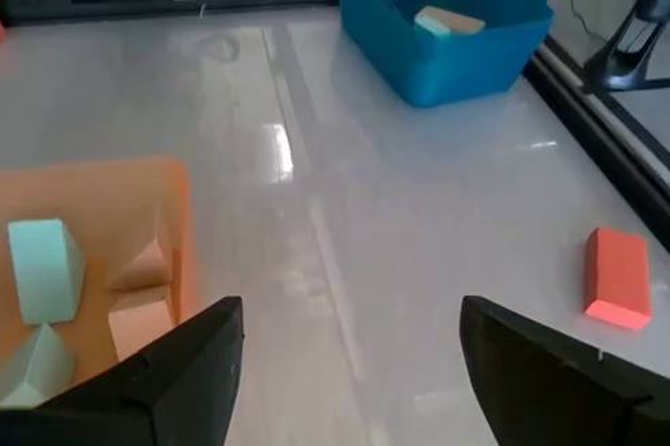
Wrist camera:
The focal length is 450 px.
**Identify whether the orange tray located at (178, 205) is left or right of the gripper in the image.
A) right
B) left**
B) left

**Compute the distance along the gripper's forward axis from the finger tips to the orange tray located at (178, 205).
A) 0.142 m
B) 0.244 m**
A) 0.142 m

